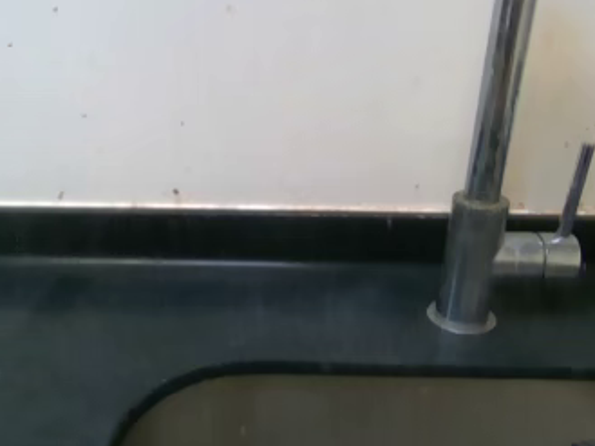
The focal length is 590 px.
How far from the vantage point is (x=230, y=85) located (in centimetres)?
48.9

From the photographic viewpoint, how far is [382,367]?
1.260ft

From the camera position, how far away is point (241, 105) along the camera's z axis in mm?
494

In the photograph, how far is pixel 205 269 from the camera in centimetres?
49.8

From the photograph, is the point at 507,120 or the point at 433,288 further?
the point at 433,288

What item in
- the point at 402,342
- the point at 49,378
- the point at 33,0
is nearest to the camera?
the point at 49,378

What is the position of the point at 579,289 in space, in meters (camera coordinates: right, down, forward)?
(0.229, 0.055, 0.484)

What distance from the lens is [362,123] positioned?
0.501 metres

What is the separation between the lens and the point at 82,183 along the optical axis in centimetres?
51.8

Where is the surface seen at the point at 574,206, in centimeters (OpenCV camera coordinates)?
(19.9, -1.1, 43.4)

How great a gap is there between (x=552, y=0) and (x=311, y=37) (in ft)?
0.606

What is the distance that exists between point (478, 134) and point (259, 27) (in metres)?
0.192

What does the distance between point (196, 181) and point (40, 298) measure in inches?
6.34

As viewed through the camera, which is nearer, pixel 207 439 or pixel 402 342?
pixel 207 439

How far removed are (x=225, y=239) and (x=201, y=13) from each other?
0.600ft

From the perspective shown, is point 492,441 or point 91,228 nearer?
point 492,441

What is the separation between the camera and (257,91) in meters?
0.490

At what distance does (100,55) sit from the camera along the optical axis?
47.9 cm

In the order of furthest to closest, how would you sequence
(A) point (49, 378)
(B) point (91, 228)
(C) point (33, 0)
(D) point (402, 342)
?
(B) point (91, 228) > (C) point (33, 0) > (D) point (402, 342) > (A) point (49, 378)

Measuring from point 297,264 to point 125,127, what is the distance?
0.610 ft

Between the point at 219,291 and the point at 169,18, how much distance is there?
8.53 inches

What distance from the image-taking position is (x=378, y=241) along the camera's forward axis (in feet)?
1.683

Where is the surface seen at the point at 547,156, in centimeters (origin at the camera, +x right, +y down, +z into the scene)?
(21.1, -5.6, 51.3)
